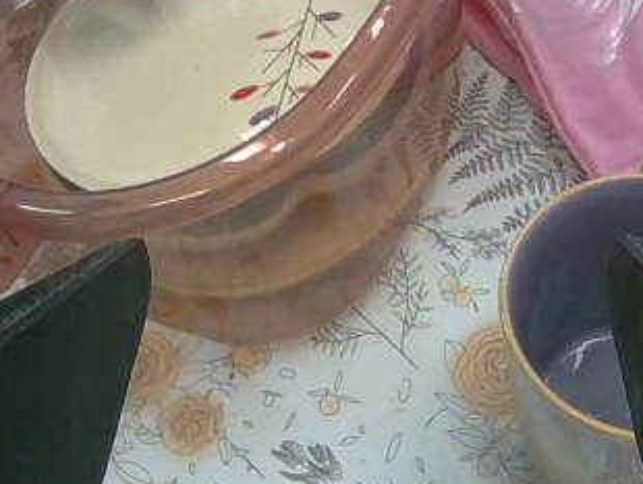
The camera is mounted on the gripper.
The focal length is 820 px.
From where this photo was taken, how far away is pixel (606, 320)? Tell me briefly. The range from the camera to pixel (606, 320) is 32.5cm.
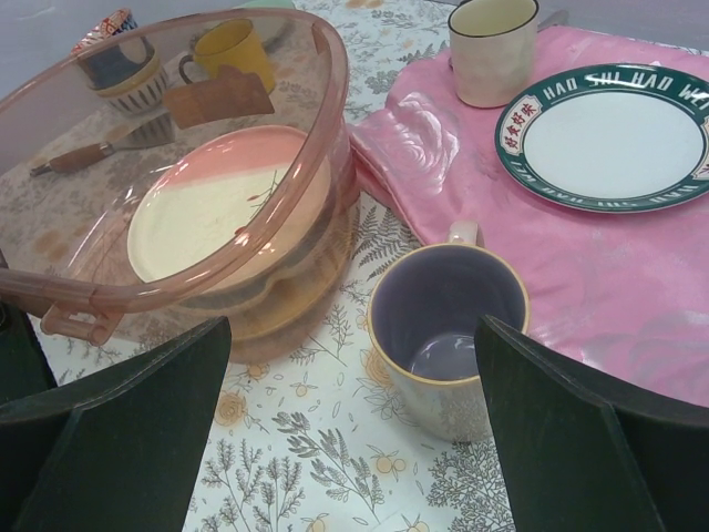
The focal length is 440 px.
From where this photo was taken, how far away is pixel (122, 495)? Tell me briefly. The range from the camera to pixel (122, 495) is 8.1cm.
